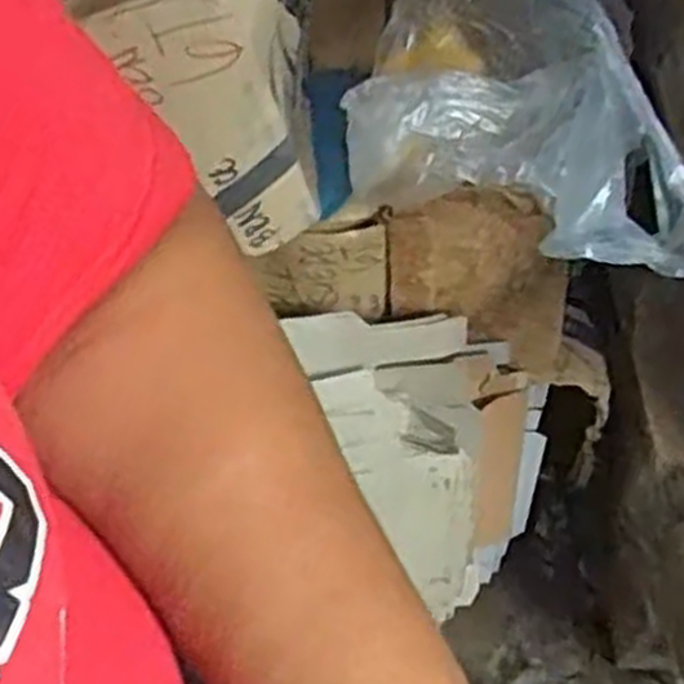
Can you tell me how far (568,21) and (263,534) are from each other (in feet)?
1.10

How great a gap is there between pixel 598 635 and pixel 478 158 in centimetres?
47.2

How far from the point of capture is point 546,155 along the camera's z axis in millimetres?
485

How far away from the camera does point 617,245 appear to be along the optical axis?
0.46 metres

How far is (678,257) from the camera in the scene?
1.587 ft

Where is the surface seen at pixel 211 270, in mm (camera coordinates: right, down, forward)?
(-38, -21, 291)

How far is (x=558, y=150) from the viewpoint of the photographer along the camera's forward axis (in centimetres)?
48.4

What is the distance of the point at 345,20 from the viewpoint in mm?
634

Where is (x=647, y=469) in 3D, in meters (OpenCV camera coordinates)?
(0.205, 0.085, 0.667)

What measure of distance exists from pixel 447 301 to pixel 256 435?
36.7 cm

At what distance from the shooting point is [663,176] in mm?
465

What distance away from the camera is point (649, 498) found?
67.2 centimetres

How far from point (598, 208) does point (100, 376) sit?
10.24 inches

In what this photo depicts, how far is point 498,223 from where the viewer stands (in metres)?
0.57

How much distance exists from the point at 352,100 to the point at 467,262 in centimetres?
13.2

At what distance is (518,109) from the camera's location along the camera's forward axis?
509mm

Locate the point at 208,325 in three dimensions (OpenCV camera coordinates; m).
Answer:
(-0.037, -0.005, 0.281)
